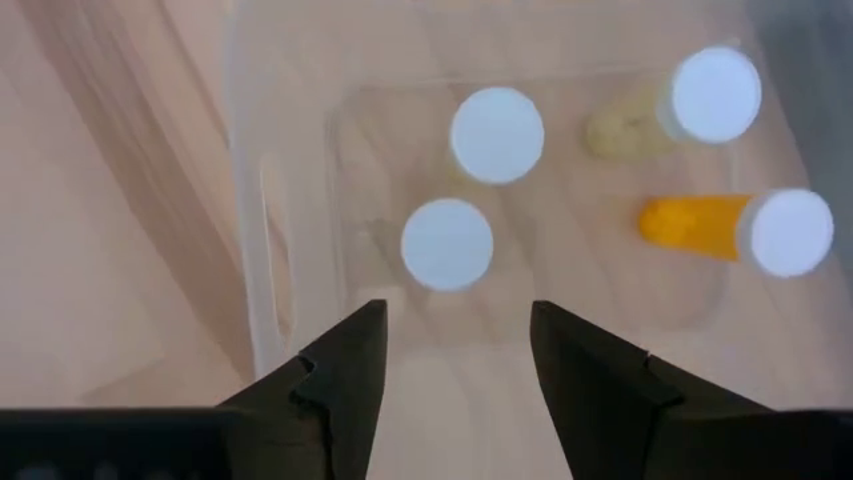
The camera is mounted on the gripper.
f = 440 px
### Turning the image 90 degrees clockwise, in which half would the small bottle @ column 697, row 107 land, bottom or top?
Bottom

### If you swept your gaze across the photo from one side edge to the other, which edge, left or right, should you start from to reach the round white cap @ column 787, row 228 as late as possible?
Left

